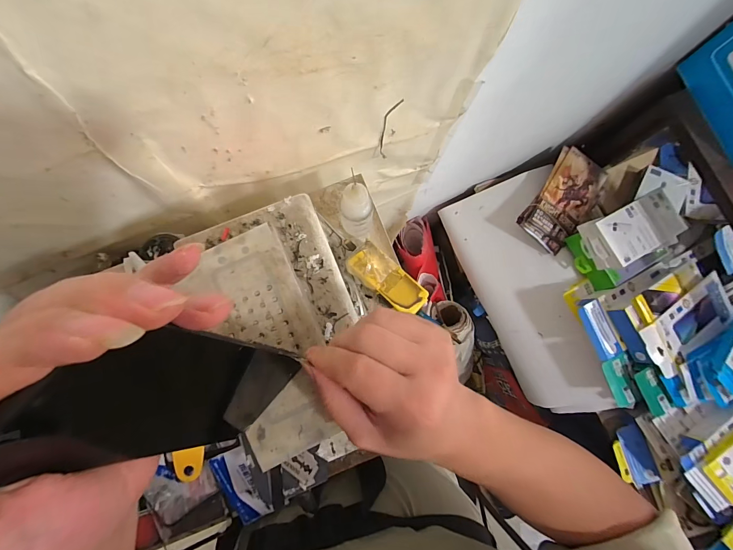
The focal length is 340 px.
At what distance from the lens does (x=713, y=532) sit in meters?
0.688

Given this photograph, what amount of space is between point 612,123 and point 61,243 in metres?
0.965

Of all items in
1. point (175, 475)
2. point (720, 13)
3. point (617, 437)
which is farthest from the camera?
point (617, 437)

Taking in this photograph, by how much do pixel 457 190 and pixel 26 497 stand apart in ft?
2.927

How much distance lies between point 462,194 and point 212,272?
0.752 metres

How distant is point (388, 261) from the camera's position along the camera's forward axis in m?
0.370

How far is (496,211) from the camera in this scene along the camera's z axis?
831mm

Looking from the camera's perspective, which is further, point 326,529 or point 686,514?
point 686,514

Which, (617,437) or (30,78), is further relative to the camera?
(617,437)

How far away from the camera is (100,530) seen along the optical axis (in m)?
0.135

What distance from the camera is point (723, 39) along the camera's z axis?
0.533 m

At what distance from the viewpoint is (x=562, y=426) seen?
98.1 centimetres

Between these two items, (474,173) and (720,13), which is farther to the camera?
(474,173)

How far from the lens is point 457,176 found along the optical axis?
860mm

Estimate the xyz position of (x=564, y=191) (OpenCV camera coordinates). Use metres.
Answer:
(0.449, -0.190, 0.771)

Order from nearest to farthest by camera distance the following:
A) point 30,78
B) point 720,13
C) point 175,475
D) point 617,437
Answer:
point 30,78 < point 175,475 < point 720,13 < point 617,437

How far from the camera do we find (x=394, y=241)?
36.09 inches

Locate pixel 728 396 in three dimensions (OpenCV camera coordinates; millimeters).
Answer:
(701, 236, 659)

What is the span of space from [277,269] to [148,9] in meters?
0.187

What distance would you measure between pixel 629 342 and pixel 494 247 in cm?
34.0

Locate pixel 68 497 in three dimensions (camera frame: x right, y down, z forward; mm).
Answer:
(-108, 81, 124)

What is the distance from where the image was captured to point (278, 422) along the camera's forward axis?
0.818 feet

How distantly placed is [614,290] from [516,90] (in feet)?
1.549
